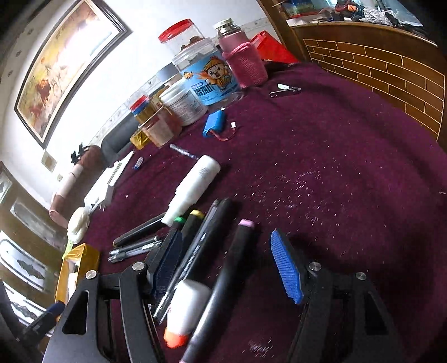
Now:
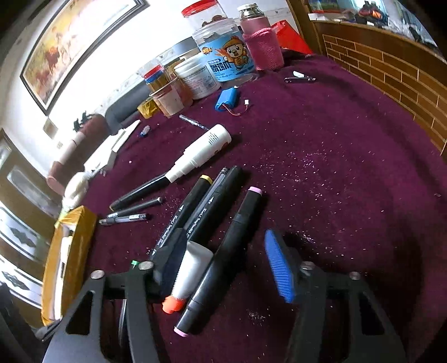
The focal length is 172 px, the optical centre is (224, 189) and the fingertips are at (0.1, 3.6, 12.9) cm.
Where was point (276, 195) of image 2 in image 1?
[270, 225]
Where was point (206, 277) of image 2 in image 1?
[206, 311]
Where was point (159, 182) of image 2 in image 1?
[155, 224]
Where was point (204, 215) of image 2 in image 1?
[199, 252]
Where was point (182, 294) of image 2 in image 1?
[183, 330]
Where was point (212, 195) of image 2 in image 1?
[205, 231]
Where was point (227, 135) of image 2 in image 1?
[217, 166]
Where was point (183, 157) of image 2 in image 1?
[176, 196]
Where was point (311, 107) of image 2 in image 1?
[300, 120]
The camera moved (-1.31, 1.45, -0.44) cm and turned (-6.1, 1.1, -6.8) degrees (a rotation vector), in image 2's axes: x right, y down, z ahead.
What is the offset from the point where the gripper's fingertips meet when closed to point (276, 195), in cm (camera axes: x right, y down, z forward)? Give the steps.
Same point in image 1: (270, 225)
Lens distortion: too large to triangulate
Depth by eye ≈ 15.3 cm
Right of the camera = (x - centre x) · depth / focal length = (276 - 224) · 15.3 / 172 = 4.6 cm
Down from the camera = (y - centre y) · depth / focal length = (195 - 189) · 15.3 / 172 = 0.5 cm
From the fingertips = (right, down, depth) - fingertips = (4.6, 0.5, 15.3) - (0.1, 3.6, 12.9) = (4.5, -3.1, 2.4) cm
Between the fingers? no
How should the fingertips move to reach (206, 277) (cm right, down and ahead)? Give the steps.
Same point in image 1: (206, 311)
Lens distortion: too large to triangulate
Depth by eye ≈ 11.9 cm
Right of the camera ≈ -1.4 cm
Down from the camera ≈ 6.8 cm
From the fingertips = (right, down, depth) - fingertips = (-1.4, 6.8, 11.9) - (0.1, 3.6, 12.9) = (-1.5, 3.2, -1.0) cm
Between the fingers? no
